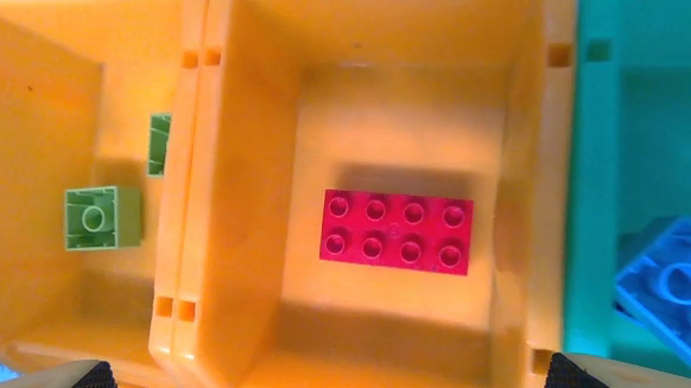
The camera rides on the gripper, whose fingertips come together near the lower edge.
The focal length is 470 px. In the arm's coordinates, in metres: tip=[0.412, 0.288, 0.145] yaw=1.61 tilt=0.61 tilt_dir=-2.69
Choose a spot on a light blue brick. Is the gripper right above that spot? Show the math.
Light blue brick: pixel (666, 288)
Going straight down, the gripper lands at: (401, 307)
Error right in the picture ≈ 0.091 m
Error up in the picture ≈ 0.011 m
Picture right, in the arm's axes = (cos(yaw), sin(yaw)) = (cos(1.61), sin(1.61)) = (-0.039, 0.999)
Picture up, in the arm's axes = (-sin(yaw), cos(yaw)) = (-0.999, -0.039)
Move = error right × picture right + error up × picture up = 0.091 × (-0.039, 0.999) + 0.011 × (-0.999, -0.039) = (-0.015, 0.090) m
Target = tip + move = (0.412, 0.288) + (-0.015, 0.090) = (0.397, 0.378) m
Length of the move = √((-0.015)² + 0.090²) = 0.091 m
Lined up (within 0.02 m)? 0.091 ≥ 0.02, so no
